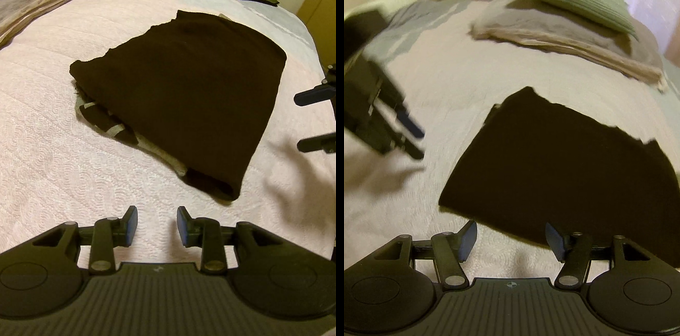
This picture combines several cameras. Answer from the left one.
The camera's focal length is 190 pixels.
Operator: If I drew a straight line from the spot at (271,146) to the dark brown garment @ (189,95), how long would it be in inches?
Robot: 5.6 inches
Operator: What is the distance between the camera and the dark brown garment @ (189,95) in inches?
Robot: 9.8 inches
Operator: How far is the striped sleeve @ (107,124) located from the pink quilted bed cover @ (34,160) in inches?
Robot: 4.1 inches
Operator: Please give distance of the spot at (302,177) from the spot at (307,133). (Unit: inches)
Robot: 4.0 inches
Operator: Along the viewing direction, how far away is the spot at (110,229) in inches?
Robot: 3.5 inches
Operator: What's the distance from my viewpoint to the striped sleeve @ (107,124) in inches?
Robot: 8.9 inches
